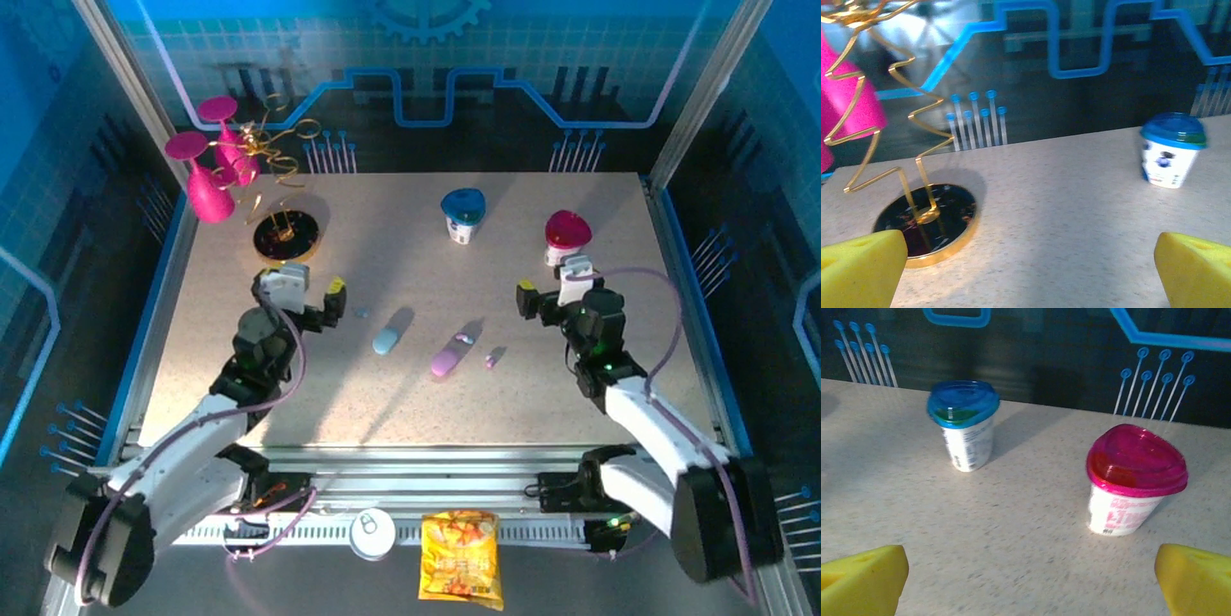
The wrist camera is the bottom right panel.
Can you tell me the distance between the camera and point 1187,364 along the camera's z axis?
1.426 ft

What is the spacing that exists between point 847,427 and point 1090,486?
0.445m

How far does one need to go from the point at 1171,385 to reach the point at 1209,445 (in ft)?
0.422

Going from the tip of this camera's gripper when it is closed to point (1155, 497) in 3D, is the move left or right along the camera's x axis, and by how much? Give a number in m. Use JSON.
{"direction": "right", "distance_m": 0.123}

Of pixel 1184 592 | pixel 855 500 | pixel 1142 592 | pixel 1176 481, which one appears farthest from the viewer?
pixel 855 500

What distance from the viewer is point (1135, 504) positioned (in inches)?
9.81

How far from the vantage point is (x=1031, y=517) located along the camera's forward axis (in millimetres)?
319

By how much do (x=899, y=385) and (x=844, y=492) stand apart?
334mm

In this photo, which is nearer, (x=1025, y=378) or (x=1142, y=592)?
(x=1142, y=592)

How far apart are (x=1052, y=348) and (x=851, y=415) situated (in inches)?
16.19

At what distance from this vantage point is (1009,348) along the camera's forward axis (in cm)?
48.0

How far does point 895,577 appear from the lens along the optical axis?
87 mm

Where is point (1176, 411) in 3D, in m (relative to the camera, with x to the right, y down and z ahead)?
(0.296, -0.104, 0.491)

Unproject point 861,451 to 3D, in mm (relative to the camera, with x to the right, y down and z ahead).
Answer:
(-272, -22, 408)

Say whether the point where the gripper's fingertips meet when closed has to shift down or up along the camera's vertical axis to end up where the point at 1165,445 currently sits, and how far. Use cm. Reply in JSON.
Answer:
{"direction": "up", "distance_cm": 5.3}

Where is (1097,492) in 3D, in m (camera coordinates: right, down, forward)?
(0.072, 0.029, 0.258)

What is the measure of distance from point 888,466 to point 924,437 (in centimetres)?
8.3

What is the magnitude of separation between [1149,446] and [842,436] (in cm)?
48.8

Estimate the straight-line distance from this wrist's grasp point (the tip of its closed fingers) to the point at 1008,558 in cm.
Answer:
19.8

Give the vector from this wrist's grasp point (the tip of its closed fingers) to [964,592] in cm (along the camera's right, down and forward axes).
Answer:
(-6.4, 9.4, 15.6)

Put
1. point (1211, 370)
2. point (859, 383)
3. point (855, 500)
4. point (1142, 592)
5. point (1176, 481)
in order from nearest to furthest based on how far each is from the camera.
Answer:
point (1176, 481) → point (1142, 592) → point (855, 500) → point (1211, 370) → point (859, 383)

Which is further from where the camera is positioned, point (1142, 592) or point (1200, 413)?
point (1200, 413)

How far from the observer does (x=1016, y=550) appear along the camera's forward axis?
28.4cm

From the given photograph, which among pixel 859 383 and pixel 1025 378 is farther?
pixel 859 383

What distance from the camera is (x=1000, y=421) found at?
48.6cm

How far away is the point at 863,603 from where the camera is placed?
7.1 cm

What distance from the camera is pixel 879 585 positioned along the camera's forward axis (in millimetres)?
78
